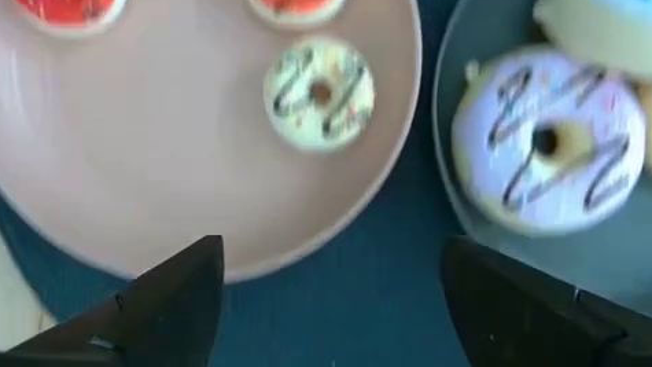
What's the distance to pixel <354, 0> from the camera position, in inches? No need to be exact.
8 in.

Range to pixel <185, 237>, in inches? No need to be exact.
8 in.

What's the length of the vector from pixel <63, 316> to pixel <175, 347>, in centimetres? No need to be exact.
17 cm.

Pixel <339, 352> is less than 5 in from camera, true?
Nope.

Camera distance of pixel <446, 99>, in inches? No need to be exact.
8 in.

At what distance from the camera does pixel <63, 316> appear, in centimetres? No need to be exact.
20 cm.

